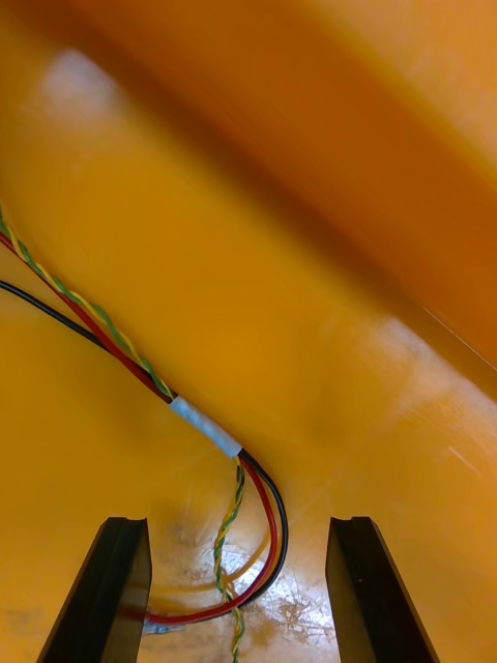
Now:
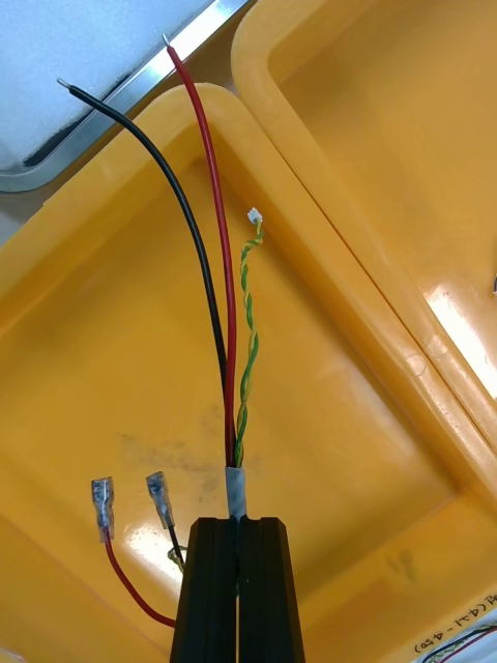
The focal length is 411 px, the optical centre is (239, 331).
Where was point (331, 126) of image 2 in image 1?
out of view
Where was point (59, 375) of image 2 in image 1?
out of view
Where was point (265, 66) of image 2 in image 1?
out of view
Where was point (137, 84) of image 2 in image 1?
out of view
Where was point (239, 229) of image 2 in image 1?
[117, 115]
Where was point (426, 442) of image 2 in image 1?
out of view
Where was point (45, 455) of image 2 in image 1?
out of view
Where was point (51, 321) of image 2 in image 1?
out of view
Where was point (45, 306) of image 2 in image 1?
out of view
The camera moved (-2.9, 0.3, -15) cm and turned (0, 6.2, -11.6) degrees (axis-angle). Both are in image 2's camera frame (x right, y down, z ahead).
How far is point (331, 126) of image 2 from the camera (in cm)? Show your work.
In image 1: out of view, so can't triangulate
Estimated depth ≈ 23.3 cm
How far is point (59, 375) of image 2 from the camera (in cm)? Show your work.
In image 1: out of view, so can't triangulate
Estimated depth ≈ 25.9 cm
